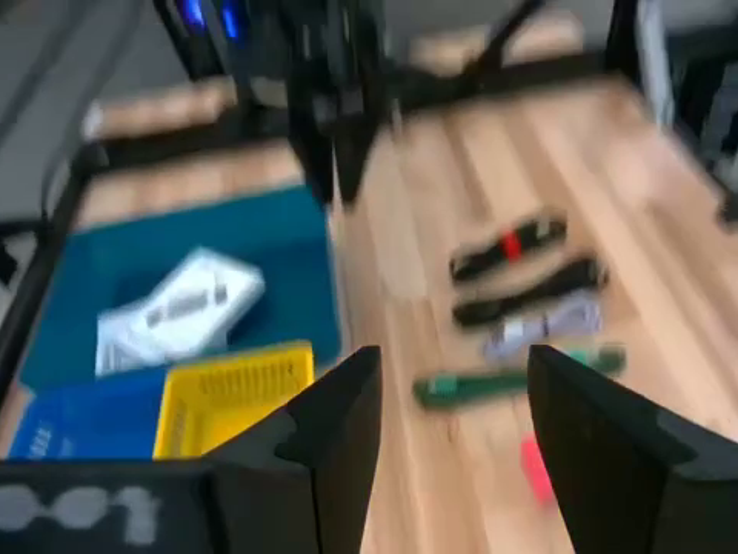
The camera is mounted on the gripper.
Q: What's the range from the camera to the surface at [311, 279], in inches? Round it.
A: 20 in
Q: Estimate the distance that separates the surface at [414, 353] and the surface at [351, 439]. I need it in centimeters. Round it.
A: 37 cm
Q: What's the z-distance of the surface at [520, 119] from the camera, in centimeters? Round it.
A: 64 cm
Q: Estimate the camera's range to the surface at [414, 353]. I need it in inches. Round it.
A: 17 in
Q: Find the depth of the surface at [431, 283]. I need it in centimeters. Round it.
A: 48 cm
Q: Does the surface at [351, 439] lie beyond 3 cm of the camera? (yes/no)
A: yes
